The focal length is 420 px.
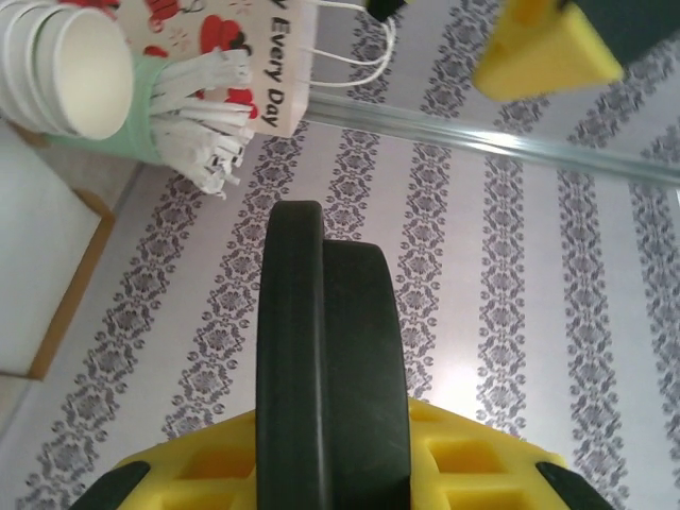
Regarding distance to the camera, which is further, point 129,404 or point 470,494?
point 129,404

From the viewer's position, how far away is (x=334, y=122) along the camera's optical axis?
784mm

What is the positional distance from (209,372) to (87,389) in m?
0.157

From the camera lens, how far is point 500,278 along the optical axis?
670mm

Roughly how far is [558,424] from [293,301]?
2.103 feet

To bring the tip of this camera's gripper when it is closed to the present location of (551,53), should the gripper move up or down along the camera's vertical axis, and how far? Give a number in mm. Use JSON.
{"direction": "up", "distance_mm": 93}

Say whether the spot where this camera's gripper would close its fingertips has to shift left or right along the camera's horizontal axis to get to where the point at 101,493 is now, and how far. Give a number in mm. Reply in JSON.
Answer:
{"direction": "left", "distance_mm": 33}

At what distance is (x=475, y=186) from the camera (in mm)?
746

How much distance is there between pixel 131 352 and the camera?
570 mm

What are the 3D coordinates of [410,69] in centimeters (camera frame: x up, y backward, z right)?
(31.5, -68.9, 11.7)

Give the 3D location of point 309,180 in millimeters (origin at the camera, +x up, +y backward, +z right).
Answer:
(138, -725, -53)

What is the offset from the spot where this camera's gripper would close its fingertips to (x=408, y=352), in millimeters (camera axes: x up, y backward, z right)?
(-98, -510, 98)

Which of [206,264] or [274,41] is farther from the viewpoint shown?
[206,264]

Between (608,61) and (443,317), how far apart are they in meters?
0.541

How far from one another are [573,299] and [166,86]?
644 millimetres

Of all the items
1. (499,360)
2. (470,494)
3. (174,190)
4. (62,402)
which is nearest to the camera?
(470,494)

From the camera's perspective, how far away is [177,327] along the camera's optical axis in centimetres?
59.2

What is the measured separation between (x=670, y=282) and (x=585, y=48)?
2.541 ft

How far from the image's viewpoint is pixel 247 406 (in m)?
0.552

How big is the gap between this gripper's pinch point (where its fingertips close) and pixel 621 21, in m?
0.124

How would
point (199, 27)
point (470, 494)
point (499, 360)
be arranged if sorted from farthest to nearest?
point (499, 360)
point (199, 27)
point (470, 494)

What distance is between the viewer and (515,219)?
72.2 cm

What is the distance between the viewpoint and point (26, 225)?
41.3 centimetres

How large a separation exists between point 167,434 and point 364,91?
0.625 metres

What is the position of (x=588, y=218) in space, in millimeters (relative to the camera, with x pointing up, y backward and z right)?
(73, -738, 441)

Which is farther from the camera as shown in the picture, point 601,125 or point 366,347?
point 601,125

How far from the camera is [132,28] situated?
1.431 ft
